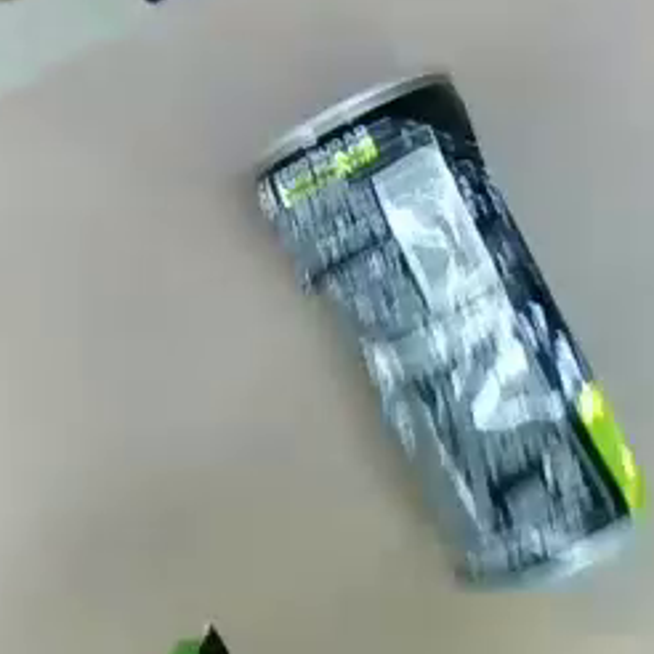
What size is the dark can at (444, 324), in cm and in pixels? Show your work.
Real size ≈ 11.1 cm
Edges: (338, 106), (565, 573)
Size in pixels = √((565 - 338)² + (573 - 106)²) = 519 px
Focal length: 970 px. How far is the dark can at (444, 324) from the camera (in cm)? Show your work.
Depth = focal length × real size / size in pixels = 970 × 11.1 / 519 = 20.7 cm
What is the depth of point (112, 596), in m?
0.249
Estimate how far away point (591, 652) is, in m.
0.260
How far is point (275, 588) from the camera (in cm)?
25.2
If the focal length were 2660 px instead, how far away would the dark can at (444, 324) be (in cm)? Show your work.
Depth = focal length × real size / size in pixels = 2660 × 11.1 / 519 = 56.9 cm
